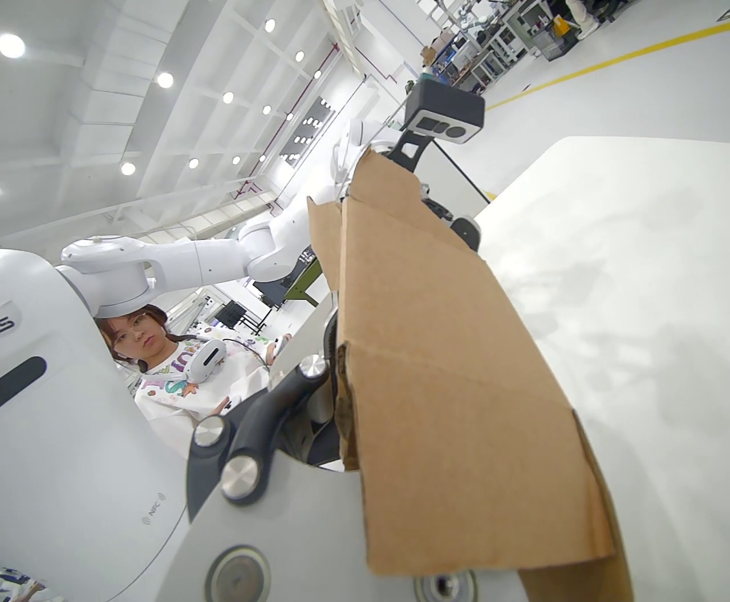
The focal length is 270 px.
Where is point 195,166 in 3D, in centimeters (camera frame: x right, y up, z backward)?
(-326.3, 233.1, -525.9)

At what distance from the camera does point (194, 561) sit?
1.79 inches

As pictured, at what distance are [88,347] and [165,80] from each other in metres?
5.371

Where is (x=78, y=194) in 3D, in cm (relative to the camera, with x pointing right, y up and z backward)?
(-431.6, 136.3, -386.4)

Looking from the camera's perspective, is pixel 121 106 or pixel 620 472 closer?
pixel 620 472

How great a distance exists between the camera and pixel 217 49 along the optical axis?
13.078ft

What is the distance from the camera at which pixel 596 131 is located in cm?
125.1

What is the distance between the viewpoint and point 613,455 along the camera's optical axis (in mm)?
175

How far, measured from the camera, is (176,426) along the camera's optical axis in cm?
76.3

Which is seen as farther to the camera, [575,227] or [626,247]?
[575,227]

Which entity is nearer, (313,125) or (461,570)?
(461,570)

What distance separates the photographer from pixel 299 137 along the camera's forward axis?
5.771 m

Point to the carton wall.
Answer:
(445,366)

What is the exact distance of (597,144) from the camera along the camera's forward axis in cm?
39.1

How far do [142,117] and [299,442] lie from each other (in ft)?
19.458

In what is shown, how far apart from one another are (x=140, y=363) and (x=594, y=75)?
9.014 ft

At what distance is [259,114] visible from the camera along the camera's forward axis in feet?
18.517

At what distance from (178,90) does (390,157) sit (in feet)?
17.555
